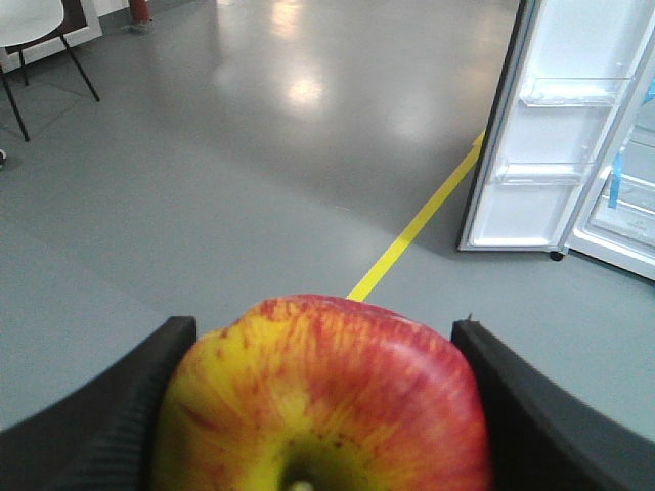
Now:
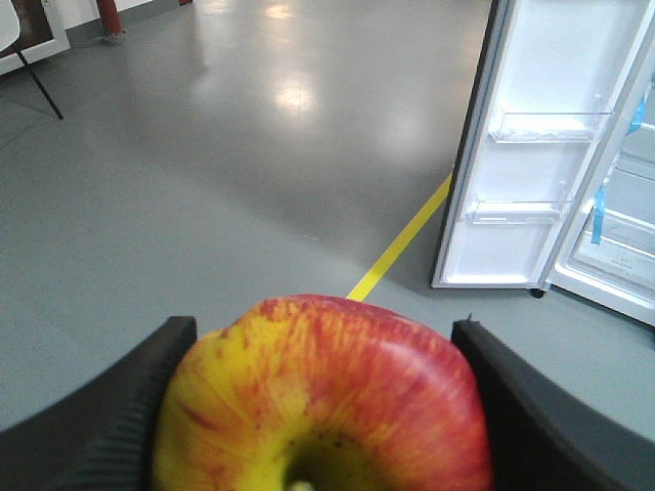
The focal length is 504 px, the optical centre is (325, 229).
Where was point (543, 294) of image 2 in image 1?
[562, 257]
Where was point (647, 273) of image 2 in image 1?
out of view
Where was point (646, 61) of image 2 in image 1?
out of view
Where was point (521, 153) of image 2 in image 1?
[548, 118]
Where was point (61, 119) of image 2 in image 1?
[98, 101]
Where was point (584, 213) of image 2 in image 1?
[603, 178]
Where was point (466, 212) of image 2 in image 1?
[495, 175]
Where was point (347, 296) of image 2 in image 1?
[379, 258]
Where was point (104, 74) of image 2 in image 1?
[133, 59]
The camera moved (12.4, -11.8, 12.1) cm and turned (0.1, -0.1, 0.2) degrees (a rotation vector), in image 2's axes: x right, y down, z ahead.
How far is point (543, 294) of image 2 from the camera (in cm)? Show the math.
Match in image 1: (562, 257)
Lens distortion: small
Without the rotation = (562, 257) rotated by (-0.1, 0.1, -0.2) degrees = (563, 257)
Disparity in y = 257 - 294 = -37 px
Pixels from centre = 257 - 229 = 28 px
Depth = (focal length · move down - pixels from centre · move ahead) / disparity = (504 · (-11.8) - 28 · 12.1) / (-37) = (-5947.2 - 338.8) / (-37) = -6286 / (-37) = 169.9 cm
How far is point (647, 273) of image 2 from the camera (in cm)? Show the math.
Match in image 1: out of view, so can't triangulate
Depth ≈ 157.3 cm
